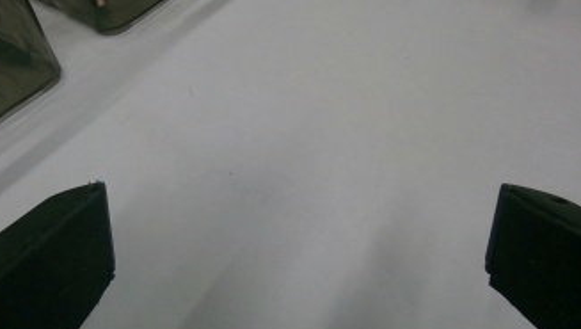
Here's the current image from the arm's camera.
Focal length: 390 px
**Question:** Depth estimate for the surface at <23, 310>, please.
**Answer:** Roughly 2.3in.

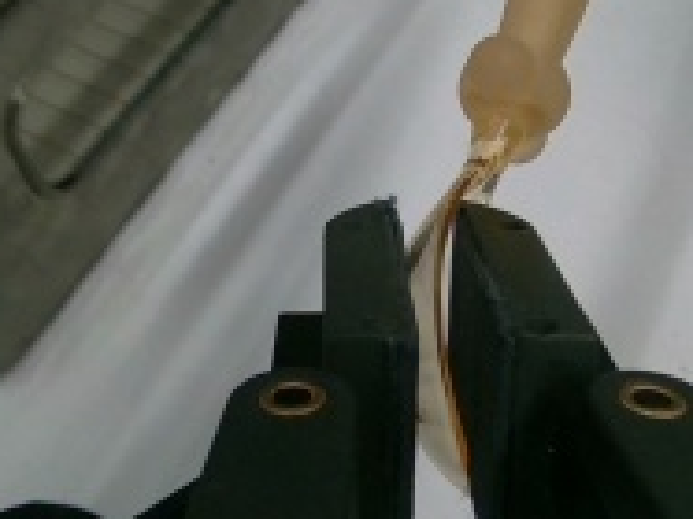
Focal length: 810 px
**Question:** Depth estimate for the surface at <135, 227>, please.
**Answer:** Roughly 7.9in.

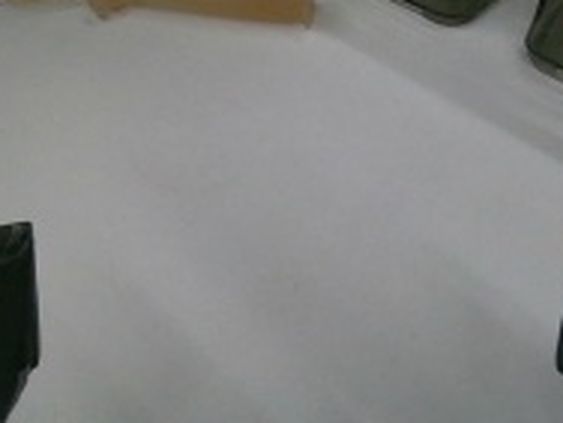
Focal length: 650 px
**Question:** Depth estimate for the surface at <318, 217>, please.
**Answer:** Roughly 6.6in.

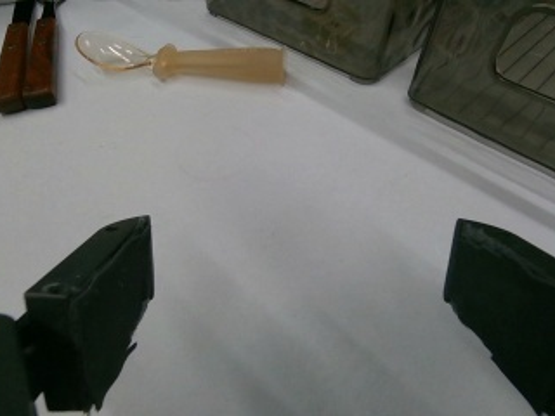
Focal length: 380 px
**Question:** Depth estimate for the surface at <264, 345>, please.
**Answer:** Roughly 4.9in.

